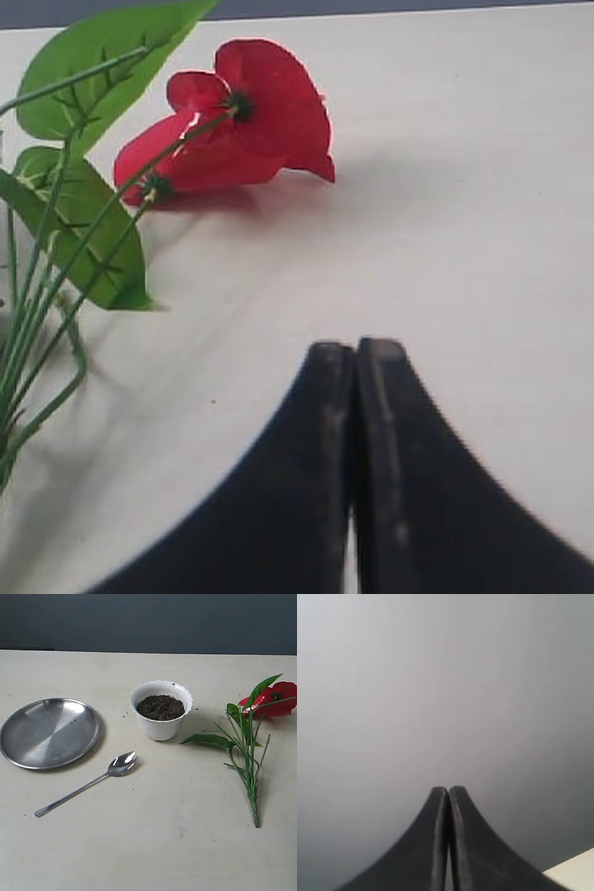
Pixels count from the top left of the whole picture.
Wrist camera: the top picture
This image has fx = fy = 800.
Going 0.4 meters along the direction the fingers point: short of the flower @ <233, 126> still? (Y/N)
N.
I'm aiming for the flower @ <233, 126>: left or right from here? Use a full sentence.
To grasp the flower @ <233, 126>, the jaws have to slide left.
